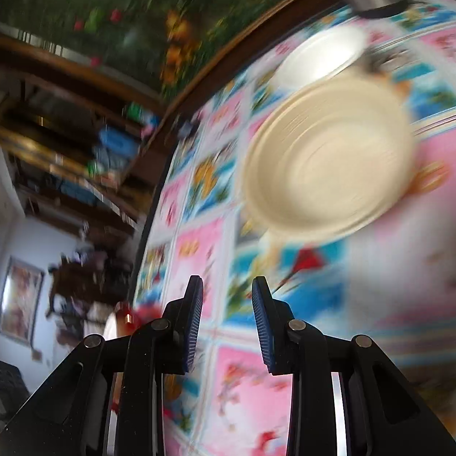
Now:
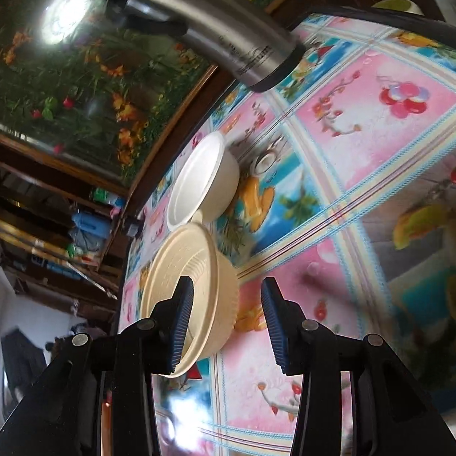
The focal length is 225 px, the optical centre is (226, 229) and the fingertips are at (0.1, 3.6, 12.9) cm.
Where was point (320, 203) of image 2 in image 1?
out of view
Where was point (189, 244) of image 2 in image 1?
[320, 105]
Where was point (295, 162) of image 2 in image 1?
[426, 69]
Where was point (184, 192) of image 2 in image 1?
[302, 63]
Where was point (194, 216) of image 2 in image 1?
[332, 76]
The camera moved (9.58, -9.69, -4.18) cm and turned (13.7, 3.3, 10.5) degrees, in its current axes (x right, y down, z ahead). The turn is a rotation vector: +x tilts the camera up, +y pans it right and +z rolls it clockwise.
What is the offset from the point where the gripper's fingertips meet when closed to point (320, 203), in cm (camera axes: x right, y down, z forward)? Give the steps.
Match in image 1: out of view, so can't triangulate
Depth ≈ 15.2 cm
Right of the camera ≈ 6.8 cm
Down from the camera ≈ -1.9 cm
Offset = (right, down, depth) - fingertips = (6.8, -1.9, 15.2) - (0.1, 3.6, 12.9) = (6.7, -5.5, 2.3) cm
Would closing now pinch that exact spot? no
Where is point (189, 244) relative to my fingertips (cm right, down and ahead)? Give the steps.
Match in image 1: (320, 105)
Lens distortion: too large to triangulate
Depth ≈ 21.9 cm
Right of the camera = (x - centre x) · depth / focal length = (189 - 226) · 21.9 / 225 = -3.6 cm
Down from the camera = (y - centre y) · depth / focal length = (244 - 229) · 21.9 / 225 = 1.5 cm
Offset = (right, down, depth) - fingertips = (-3.6, 1.5, 21.9) - (0.1, 3.6, 12.9) = (-3.7, -2.1, 9.0) cm
Would closing now pinch that exact spot? no
